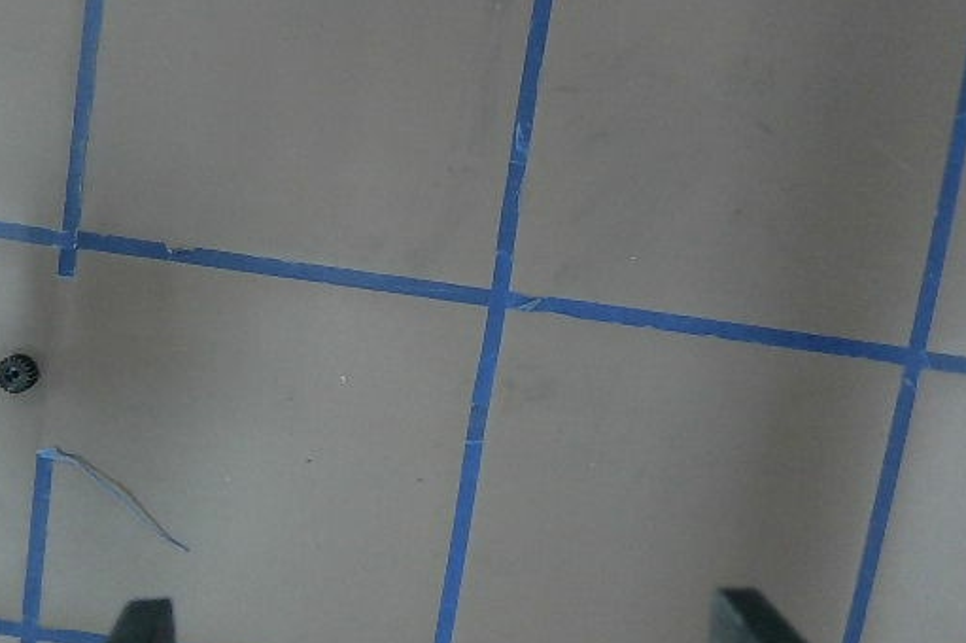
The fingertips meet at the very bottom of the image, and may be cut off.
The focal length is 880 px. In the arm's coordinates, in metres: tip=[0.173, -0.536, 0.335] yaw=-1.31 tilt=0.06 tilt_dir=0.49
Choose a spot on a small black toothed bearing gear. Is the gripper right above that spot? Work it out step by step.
Small black toothed bearing gear: at (17, 373)
Where the gripper would land: (404, 365)
Error right in the picture ≈ -0.222 m
Error up in the picture ≈ 0.001 m
Picture right, in the arm's axes = (cos(yaw), sin(yaw)) = (cos(-1.31), sin(-1.31)) = (0.258, -0.966)
Picture up, in the arm's axes = (-sin(yaw), cos(yaw)) = (0.966, 0.258)
Move = error right · picture right + error up · picture up = -0.222 · (0.258, -0.966) + 0.001 · (0.966, 0.258) = (-0.056, 0.215) m
Goal = tip + move = (0.173, -0.536) + (-0.056, 0.215) = (0.117, -0.321) m
Length of the move = √((-0.056)² + 0.215²) = 0.222 m
Lined up (within 0.02 m)? 0.222 ≥ 0.02, so no
